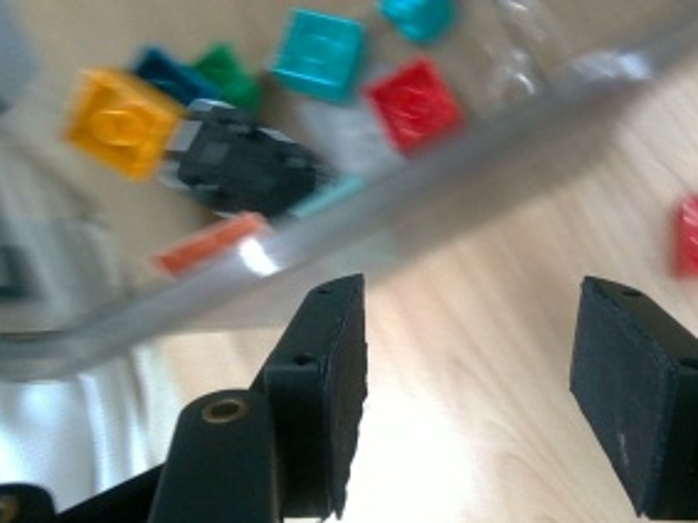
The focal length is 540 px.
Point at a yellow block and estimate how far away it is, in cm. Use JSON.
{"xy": [124, 117], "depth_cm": 20.5}
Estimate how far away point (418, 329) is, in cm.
24.7
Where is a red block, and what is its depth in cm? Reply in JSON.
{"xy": [410, 97], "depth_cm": 23.4}
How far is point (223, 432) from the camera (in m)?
0.064
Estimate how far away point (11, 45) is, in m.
0.308
